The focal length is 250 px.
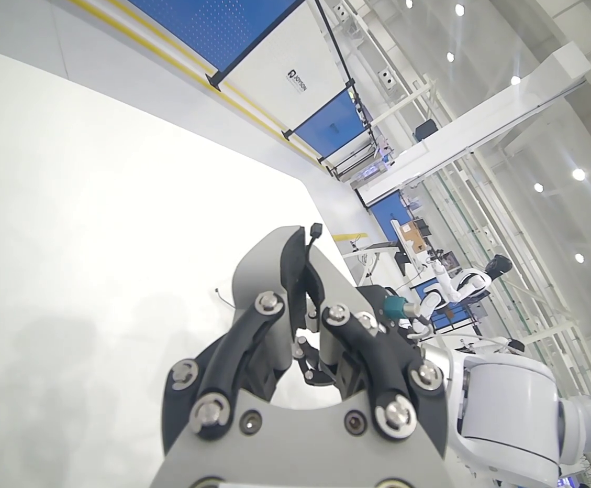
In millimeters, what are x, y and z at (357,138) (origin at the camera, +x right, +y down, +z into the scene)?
(1141, -1930, 4547)

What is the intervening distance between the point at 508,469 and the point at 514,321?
21.786 ft

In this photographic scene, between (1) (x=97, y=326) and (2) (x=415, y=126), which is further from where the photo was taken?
(2) (x=415, y=126)

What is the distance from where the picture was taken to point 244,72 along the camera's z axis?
7.552 feet

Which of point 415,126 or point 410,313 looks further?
point 415,126

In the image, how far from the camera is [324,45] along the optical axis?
2.293 meters

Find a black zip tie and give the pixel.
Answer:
[315,230]

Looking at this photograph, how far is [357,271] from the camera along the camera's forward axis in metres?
3.273

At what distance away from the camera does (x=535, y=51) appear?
3568 mm

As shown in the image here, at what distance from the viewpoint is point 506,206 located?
4.748 metres

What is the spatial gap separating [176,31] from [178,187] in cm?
208.4

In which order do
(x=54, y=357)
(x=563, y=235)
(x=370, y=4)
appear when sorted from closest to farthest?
(x=54, y=357), (x=563, y=235), (x=370, y=4)

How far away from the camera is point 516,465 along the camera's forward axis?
163 millimetres

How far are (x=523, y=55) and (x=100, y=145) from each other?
5.870 metres

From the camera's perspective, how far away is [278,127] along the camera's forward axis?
3314 millimetres

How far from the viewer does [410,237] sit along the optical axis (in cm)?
265.2

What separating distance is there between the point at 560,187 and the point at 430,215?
2263 millimetres

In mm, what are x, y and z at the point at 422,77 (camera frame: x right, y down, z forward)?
(2539, -3348, 4818)
